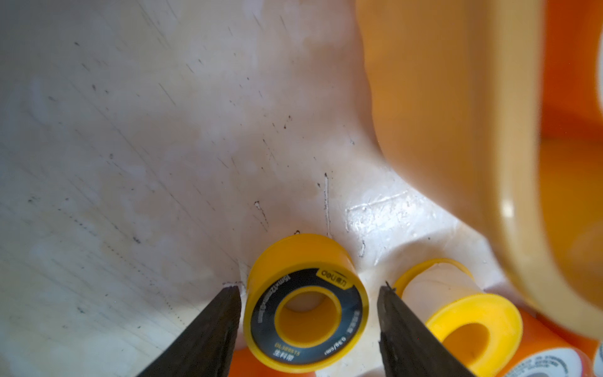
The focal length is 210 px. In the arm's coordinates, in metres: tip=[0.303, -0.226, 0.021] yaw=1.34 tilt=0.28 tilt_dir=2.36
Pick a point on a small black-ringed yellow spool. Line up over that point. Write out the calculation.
Small black-ringed yellow spool: at (306, 306)
Going straight down, the gripper lands at: (303, 301)
Error right in the image: about 0.002 m
Error up in the image: about -0.004 m
Image right, in the arm's axes = (cos(yaw), sin(yaw)) = (cos(1.34), sin(1.34)) = (0.229, 0.973)
Image up, in the arm's axes = (-sin(yaw), cos(yaw)) = (-0.973, 0.229)
Move = error right * image right + error up * image up = 0.002 * (0.229, 0.973) + (-0.004) * (-0.973, 0.229) = (0.004, 0.001) m
Target = tip + move = (0.303, -0.226) + (0.004, 0.001) = (0.307, -0.225) m
Length of the move = sqrt(0.004^2 + 0.001^2) = 0.004 m
Lined up already (within 0.02 m)? 0.004 < 0.02, so yes
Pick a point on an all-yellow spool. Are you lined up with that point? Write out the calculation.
All-yellow spool: at (457, 310)
Going straight down, the gripper lands at: (303, 301)
Error right in the image: about 0.061 m
Error up in the image: about 0.003 m
Image right, in the arm's axes = (cos(yaw), sin(yaw)) = (cos(1.34), sin(1.34)) = (0.229, 0.973)
Image up, in the arm's axes = (-sin(yaw), cos(yaw)) = (-0.973, 0.229)
Move = error right * image right + error up * image up = 0.061 * (0.229, 0.973) + 0.003 * (-0.973, 0.229) = (0.011, 0.060) m
Target = tip + move = (0.303, -0.226) + (0.011, 0.060) = (0.314, -0.166) m
Length of the move = sqrt(0.011^2 + 0.060^2) = 0.061 m
Lined up (within 0.02 m)? 0.061 >= 0.02, so no
